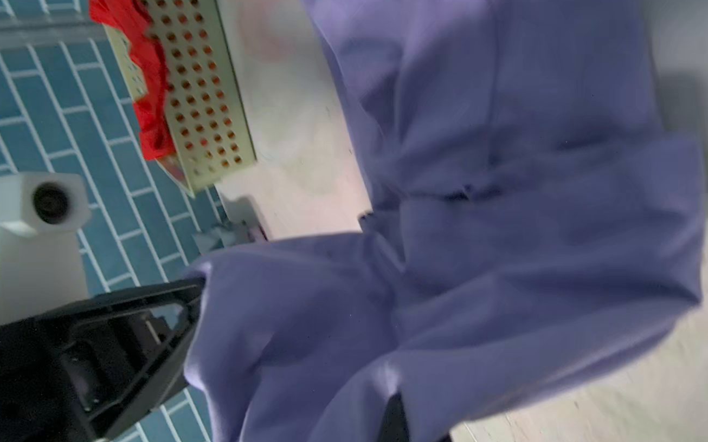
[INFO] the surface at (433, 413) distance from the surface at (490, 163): 0.109m
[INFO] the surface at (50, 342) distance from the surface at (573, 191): 0.228m
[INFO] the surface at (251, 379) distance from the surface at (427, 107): 0.136m
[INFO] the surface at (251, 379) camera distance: 0.143m
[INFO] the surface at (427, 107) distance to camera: 0.180m
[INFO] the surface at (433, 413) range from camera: 0.083m
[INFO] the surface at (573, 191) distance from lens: 0.127m
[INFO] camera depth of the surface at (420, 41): 0.170m
